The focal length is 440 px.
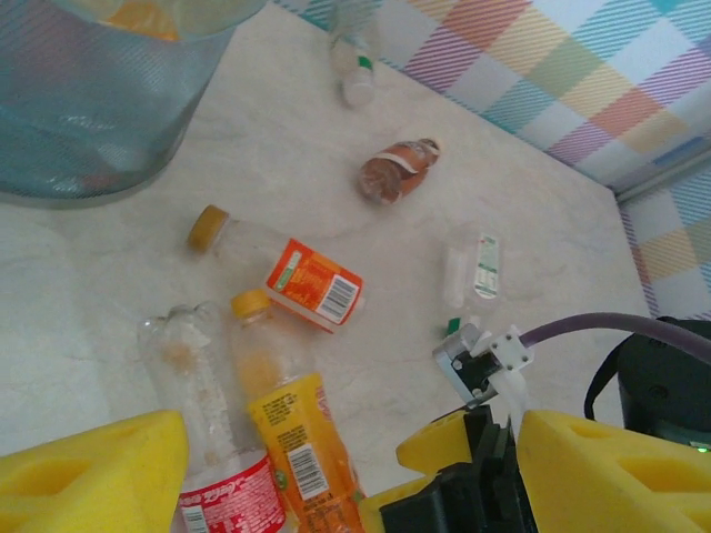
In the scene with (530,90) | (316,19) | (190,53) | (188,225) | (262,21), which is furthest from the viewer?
(530,90)

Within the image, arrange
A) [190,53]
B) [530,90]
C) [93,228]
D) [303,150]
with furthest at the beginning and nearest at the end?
[530,90] > [303,150] > [93,228] > [190,53]

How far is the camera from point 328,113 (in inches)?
21.34

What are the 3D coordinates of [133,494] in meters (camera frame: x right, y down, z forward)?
(-0.036, 0.038, 0.072)

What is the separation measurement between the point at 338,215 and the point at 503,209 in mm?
312

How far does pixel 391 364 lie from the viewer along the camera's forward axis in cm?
44.6

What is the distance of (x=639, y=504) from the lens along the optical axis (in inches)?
2.23

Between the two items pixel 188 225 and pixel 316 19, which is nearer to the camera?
pixel 188 225

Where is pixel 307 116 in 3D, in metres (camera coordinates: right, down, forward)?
(-0.050, -0.182, 0.521)

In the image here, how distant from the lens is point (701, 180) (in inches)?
33.37

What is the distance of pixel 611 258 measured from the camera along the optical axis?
2.620 feet

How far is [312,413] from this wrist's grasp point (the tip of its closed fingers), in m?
0.24

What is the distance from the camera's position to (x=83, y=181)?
31.7 centimetres

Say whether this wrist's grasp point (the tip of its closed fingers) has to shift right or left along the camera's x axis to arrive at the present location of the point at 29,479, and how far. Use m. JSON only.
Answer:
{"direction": "left", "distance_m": 0.051}

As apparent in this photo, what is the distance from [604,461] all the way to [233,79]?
50.9 centimetres

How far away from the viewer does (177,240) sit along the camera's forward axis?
377mm

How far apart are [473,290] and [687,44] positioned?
549mm

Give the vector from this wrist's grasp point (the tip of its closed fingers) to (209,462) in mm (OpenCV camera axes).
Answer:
(-93, 93, 193)

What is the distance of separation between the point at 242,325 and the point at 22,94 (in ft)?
0.67

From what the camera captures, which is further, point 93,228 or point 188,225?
point 188,225

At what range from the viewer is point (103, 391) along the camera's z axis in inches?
12.06

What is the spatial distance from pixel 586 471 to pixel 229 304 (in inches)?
13.49

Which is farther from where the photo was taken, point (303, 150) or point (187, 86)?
point (303, 150)

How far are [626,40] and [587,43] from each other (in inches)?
2.17

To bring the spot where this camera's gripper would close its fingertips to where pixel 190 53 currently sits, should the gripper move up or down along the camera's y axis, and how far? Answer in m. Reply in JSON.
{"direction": "up", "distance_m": 0.169}

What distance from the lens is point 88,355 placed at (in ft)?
1.02

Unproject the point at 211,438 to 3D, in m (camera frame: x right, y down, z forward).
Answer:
(-0.094, 0.116, 0.297)
